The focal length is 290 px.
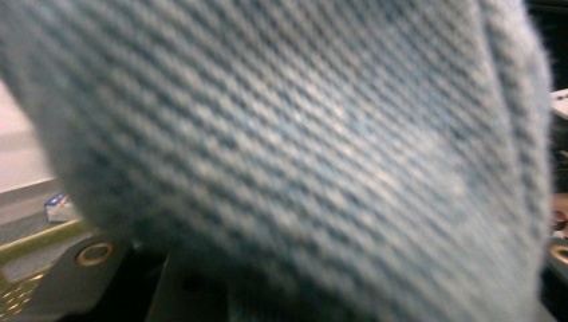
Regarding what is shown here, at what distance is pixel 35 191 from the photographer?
1358mm

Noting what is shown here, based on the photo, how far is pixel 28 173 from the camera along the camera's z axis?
1314 mm

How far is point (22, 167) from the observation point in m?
1.285

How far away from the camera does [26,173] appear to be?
1.306 meters

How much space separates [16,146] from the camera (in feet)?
4.079
